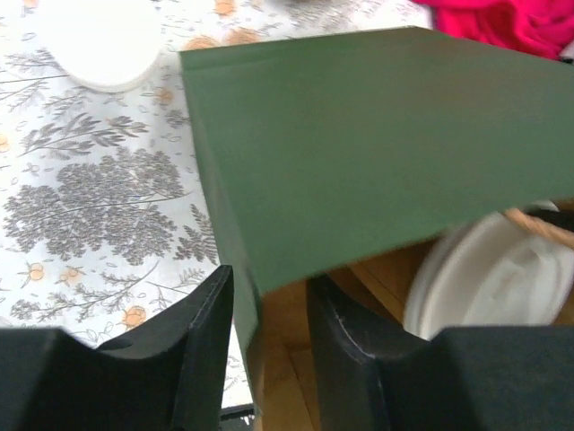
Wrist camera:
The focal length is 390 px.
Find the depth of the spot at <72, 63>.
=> Estimated at 313 mm.
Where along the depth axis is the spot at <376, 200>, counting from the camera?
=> The camera is 129 mm from the spot at <376, 200>.
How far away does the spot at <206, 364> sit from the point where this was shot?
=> Estimated at 84 mm.
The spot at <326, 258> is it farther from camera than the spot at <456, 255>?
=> no
